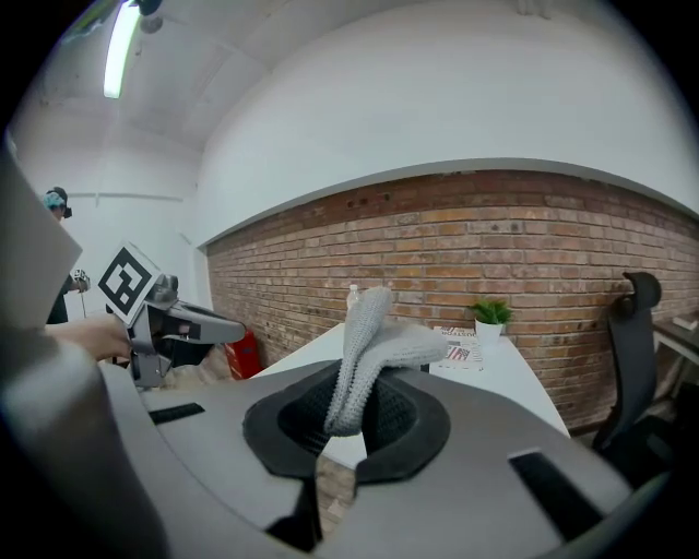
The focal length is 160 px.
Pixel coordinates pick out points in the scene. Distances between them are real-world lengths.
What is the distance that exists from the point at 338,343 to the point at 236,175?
1.54 metres

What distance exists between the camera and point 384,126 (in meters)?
0.54

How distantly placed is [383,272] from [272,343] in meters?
1.12

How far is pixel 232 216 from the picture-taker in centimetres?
115.5

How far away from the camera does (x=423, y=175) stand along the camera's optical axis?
626 mm

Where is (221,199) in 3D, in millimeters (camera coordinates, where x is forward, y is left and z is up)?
(1267, 1263, 769)

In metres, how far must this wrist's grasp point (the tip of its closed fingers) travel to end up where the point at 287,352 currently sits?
1.29

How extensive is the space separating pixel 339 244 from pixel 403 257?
0.34 metres

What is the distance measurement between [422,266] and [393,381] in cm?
67.9

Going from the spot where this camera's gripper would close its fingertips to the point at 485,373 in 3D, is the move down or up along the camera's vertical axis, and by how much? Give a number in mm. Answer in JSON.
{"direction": "down", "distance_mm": 223}

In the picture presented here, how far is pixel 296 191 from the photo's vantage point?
0.78m

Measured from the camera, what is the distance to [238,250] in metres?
1.41

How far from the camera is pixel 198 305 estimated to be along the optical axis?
1873mm

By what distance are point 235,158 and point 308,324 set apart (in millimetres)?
1584

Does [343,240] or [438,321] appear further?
[343,240]

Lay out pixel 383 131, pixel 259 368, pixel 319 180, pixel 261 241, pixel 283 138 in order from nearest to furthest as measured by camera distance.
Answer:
pixel 383 131
pixel 319 180
pixel 283 138
pixel 261 241
pixel 259 368

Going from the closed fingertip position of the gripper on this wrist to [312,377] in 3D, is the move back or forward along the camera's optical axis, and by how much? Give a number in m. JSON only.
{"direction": "back", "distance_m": 0.029}

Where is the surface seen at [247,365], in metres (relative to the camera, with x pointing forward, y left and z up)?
(1.215, 0.915, -0.768)

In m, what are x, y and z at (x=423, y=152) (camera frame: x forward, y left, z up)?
(0.493, -0.265, 0.465)

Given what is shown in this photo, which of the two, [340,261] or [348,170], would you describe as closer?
[348,170]

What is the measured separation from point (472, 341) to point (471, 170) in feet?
2.25

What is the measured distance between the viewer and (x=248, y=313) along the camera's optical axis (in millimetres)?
1417

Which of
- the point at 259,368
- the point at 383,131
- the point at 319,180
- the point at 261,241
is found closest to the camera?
the point at 383,131

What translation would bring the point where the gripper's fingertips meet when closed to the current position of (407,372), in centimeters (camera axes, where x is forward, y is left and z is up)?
(-2.8, -3.7, 0.2)

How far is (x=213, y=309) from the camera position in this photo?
1.99m

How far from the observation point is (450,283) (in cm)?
62.8
